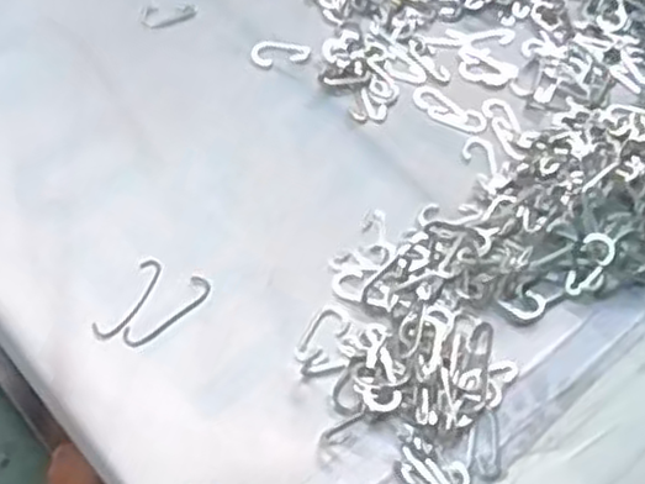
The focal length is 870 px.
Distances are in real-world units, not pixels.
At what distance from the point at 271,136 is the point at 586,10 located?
24.3 centimetres

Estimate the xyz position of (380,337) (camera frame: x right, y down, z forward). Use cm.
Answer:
(3.0, 5.0, 45.2)

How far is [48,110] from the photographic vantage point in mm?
525

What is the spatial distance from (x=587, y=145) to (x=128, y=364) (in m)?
0.303

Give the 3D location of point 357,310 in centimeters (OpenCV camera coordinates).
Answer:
(1.8, 3.7, 46.7)

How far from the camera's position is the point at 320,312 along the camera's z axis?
0.466m

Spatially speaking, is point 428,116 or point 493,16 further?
point 493,16

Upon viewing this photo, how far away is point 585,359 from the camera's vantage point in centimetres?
46.9

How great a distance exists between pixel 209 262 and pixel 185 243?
17 millimetres

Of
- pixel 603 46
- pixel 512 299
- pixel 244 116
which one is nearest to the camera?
pixel 512 299

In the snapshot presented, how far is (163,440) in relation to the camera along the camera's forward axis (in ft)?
1.368

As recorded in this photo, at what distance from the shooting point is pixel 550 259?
482 mm

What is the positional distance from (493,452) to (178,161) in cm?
24.0

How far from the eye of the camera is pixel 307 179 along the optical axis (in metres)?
0.511

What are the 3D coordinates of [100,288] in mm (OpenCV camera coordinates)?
(-119, 25, 461)

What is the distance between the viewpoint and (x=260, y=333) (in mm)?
456

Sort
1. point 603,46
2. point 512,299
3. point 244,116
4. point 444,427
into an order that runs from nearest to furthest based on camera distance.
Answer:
point 444,427 < point 512,299 < point 244,116 < point 603,46

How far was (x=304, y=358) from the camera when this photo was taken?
1.478ft

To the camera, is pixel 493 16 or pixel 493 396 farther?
pixel 493 16

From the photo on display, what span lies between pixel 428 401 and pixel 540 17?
0.303 metres

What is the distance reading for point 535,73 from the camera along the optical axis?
573mm

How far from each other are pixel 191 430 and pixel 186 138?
0.181m

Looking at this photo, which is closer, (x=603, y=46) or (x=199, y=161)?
(x=199, y=161)
